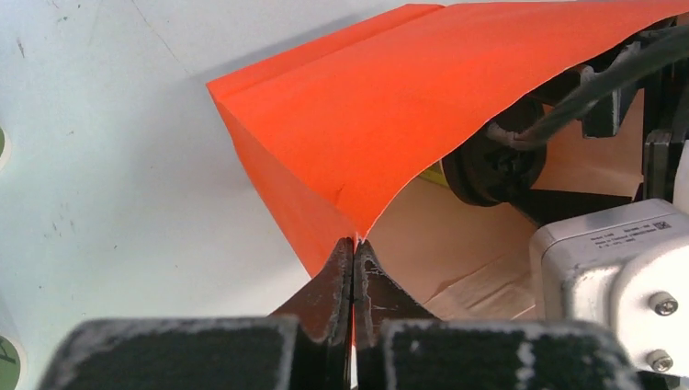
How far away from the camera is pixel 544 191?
24.6 centimetres

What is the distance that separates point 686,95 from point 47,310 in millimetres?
450

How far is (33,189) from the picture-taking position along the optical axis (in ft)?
1.188

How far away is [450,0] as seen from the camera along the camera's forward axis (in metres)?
0.484

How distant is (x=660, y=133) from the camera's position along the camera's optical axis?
5.12 inches

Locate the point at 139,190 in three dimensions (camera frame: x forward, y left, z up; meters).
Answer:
(0.376, 0.192, 0.004)

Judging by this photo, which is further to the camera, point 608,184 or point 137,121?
point 137,121

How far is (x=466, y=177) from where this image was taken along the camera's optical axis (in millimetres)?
252

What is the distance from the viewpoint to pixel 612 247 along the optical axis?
10.0 centimetres

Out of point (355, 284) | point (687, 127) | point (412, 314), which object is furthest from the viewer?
point (687, 127)

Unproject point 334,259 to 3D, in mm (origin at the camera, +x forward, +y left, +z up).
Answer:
(118, 3, -19)

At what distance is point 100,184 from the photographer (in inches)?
14.65

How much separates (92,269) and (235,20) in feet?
0.942

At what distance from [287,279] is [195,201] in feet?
0.375

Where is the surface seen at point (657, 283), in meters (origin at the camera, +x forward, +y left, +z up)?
(0.091, -0.075, -0.021)

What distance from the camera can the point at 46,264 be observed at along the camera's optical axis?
34.9 centimetres

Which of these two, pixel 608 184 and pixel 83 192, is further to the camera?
pixel 83 192

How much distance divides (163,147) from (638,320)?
1.290 feet

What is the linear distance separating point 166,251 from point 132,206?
5.3cm

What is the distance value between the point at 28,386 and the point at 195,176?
21.6 centimetres

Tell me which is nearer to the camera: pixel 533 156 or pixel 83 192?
pixel 533 156

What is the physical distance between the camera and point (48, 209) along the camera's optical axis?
360 mm

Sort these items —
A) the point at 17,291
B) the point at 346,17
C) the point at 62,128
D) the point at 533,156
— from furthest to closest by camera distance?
the point at 346,17 > the point at 62,128 > the point at 17,291 > the point at 533,156
